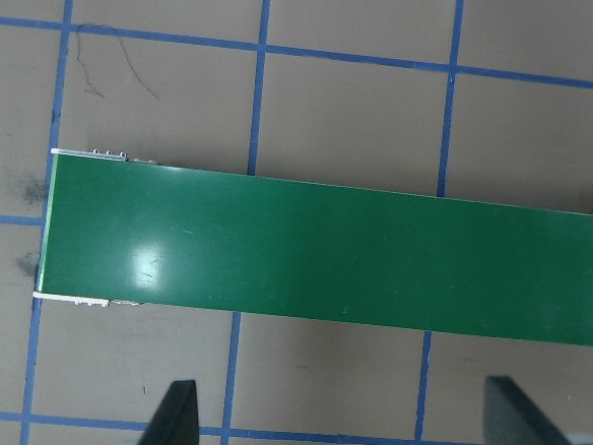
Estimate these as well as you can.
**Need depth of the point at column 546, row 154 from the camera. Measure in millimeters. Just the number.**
601

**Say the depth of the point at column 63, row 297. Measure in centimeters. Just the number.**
51

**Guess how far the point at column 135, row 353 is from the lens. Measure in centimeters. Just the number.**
58

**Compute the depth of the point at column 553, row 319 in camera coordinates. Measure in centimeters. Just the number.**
53

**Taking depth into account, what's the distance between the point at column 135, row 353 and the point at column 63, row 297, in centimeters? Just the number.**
12

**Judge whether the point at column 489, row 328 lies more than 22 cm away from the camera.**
yes

